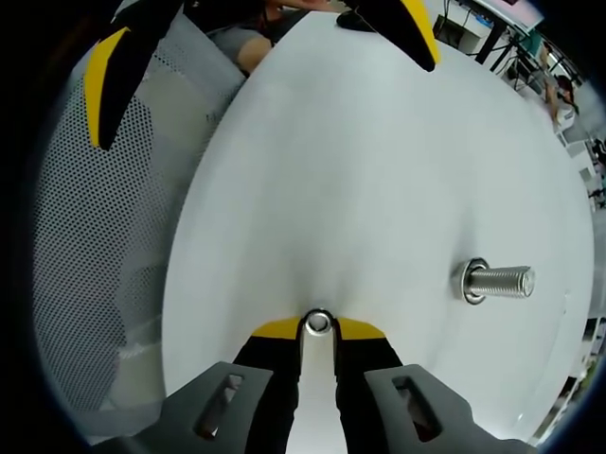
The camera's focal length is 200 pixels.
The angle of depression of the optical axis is 78°.
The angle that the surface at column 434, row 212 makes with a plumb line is 90°.
